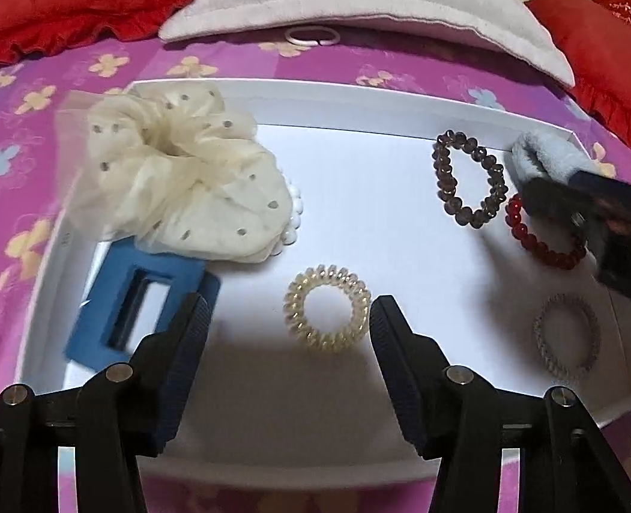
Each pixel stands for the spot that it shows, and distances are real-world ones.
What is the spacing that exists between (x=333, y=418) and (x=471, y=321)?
86 millimetres

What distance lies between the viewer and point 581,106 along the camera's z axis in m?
0.33

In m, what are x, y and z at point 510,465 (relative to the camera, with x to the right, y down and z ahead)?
(0.097, 0.106, 0.144)

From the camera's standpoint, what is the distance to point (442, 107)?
0.23 metres

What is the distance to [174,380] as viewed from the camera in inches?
3.25

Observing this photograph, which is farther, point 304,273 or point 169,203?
point 304,273

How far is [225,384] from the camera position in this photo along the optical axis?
0.15 meters

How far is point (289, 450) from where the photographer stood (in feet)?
0.46

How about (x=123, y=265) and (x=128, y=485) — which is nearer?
(x=128, y=485)

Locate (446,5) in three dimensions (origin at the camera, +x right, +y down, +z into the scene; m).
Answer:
(0.126, -0.223, 0.266)

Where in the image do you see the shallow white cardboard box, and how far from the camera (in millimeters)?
(340, 97), 218 millimeters

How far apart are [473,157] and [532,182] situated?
0.10 metres

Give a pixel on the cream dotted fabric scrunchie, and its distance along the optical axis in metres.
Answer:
(178, 178), 0.144 metres

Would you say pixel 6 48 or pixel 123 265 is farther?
pixel 6 48

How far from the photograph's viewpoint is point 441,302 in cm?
18.3

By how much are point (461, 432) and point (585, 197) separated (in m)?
0.11

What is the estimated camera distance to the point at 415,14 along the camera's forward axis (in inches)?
10.38

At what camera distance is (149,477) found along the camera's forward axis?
0.12 m

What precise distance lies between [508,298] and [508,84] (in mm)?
256
